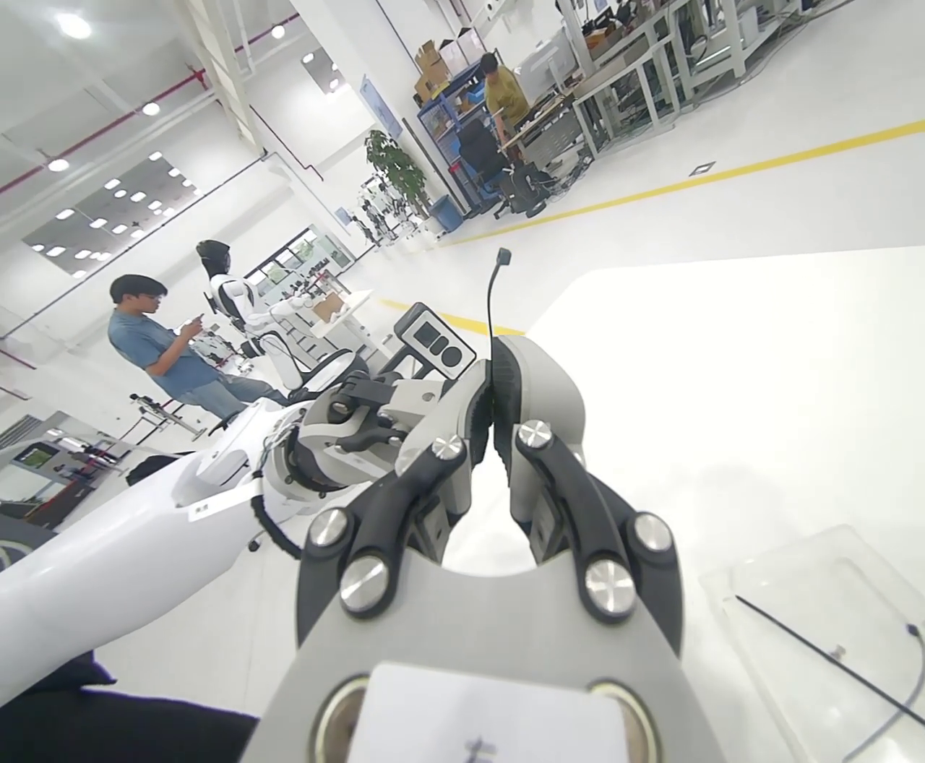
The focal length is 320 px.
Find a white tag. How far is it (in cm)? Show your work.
Pixel: (419, 714)
Opposite edges: (361, 713), (621, 713)
Span in pixels = 621 - 361 = 260 px
Actual span ≈ 3.5 cm
Depth = focal length × actual span / span in pixels = 320 × 3.5 / 260 = 4.3 cm
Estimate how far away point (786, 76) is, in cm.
234.4
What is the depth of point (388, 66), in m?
4.293
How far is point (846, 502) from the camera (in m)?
0.223
